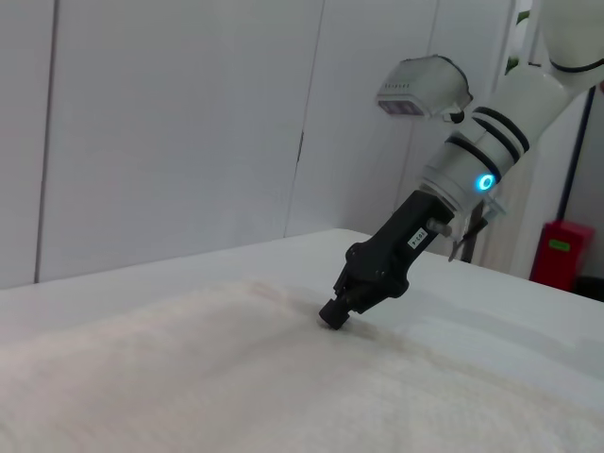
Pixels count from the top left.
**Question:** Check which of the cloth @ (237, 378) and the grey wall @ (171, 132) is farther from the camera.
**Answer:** the grey wall

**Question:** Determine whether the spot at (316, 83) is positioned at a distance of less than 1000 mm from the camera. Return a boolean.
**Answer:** true

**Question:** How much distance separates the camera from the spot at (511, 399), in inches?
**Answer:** roughly 17.4 in

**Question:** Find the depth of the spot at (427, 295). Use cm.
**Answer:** roughly 68.3 cm

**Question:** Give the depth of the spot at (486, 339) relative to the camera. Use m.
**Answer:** roughly 0.568 m

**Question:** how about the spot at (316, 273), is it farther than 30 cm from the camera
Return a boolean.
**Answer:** true

